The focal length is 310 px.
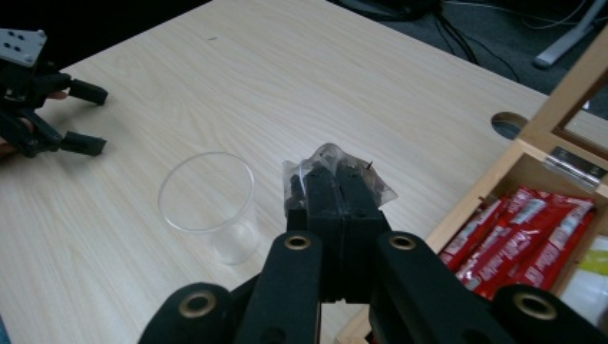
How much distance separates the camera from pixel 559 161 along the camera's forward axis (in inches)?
9.98

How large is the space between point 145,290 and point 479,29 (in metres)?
1.955

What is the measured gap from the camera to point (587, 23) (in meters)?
1.508

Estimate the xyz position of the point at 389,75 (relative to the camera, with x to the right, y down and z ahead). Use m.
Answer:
(0.122, -0.137, 0.442)

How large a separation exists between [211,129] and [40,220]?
203mm

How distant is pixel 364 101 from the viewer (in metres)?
0.412

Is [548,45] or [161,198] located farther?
[548,45]

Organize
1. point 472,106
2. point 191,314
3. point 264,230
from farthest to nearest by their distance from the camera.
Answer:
point 472,106
point 264,230
point 191,314

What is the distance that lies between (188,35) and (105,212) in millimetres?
335

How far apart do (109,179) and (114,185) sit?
11 mm

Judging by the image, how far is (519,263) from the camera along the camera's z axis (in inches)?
8.20

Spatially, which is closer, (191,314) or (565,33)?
(191,314)

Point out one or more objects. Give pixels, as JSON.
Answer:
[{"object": "small clear packet", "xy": [329, 155]}]

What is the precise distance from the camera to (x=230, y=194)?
329mm

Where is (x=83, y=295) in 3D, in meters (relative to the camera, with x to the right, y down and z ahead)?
(-0.198, 0.112, 0.279)

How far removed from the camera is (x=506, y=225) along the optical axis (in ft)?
0.718

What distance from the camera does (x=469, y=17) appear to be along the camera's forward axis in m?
1.724

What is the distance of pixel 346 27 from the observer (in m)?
0.518
